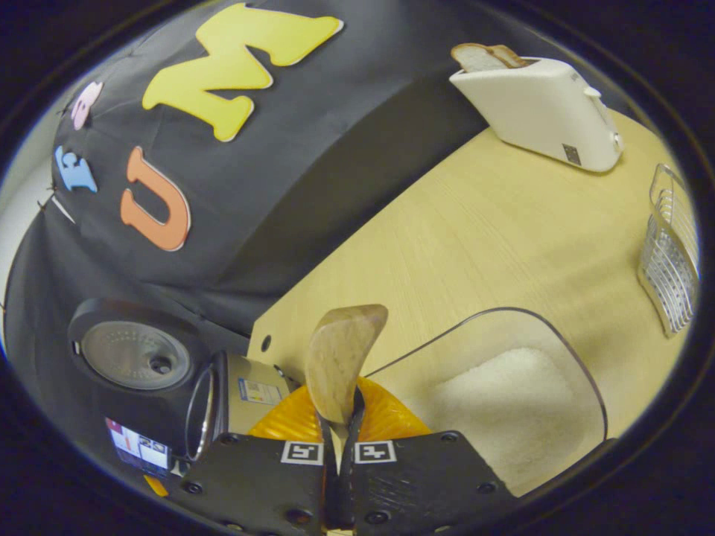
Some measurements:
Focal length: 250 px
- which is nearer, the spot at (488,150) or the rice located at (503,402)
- The rice located at (503,402) is the nearer one.
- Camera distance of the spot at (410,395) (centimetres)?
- I'd estimate 22.6 centimetres.
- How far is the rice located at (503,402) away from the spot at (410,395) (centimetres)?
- approx 11.2 centimetres
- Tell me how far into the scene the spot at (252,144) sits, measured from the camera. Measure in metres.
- The camera is 0.362 metres from the spot at (252,144).
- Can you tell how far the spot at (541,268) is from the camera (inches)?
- Somewhere near 7.6 inches.
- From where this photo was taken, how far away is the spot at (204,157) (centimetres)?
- Estimated at 37.1 centimetres.
